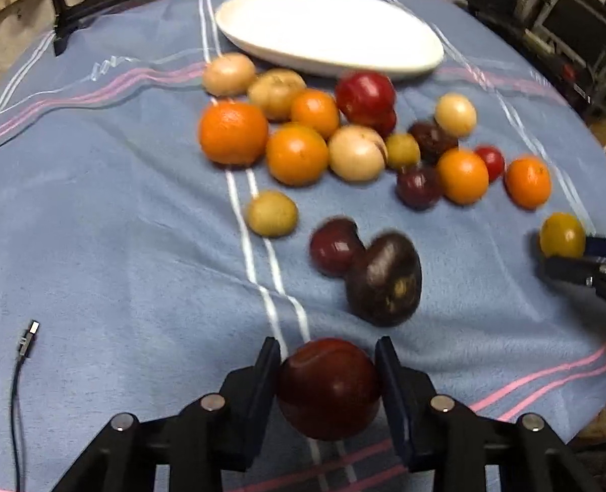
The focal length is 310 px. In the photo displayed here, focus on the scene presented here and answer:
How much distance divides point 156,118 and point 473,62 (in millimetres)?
386

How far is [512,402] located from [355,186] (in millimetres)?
167

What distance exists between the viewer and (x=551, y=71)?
663 mm

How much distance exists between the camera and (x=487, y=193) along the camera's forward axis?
0.685 feet

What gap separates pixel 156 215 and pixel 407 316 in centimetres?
15.3

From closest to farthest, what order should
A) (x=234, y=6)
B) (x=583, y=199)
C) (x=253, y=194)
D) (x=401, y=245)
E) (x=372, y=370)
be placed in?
(x=372, y=370), (x=401, y=245), (x=253, y=194), (x=583, y=199), (x=234, y=6)

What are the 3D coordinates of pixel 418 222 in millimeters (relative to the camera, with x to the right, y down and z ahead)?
(73, -16, 188)

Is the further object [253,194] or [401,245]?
[253,194]

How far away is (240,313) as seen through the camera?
0.14 m

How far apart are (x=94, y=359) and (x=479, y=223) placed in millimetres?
256

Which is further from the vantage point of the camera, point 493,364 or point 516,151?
point 516,151

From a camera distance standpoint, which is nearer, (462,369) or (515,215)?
(462,369)

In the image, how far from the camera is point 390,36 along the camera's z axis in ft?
1.03

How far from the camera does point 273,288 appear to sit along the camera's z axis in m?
0.16

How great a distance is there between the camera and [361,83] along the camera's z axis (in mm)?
170

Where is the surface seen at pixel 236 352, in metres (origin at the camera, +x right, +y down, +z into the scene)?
(-0.032, 0.049, 0.137)

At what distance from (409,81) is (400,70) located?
0.05 metres

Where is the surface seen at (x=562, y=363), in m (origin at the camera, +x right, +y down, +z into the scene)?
(0.173, 0.077, 0.142)

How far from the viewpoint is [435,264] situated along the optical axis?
0.17 m

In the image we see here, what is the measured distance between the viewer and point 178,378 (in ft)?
0.43

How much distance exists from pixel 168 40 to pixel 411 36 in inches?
11.61

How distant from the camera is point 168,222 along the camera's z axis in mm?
170

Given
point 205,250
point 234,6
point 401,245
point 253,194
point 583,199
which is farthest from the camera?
point 234,6
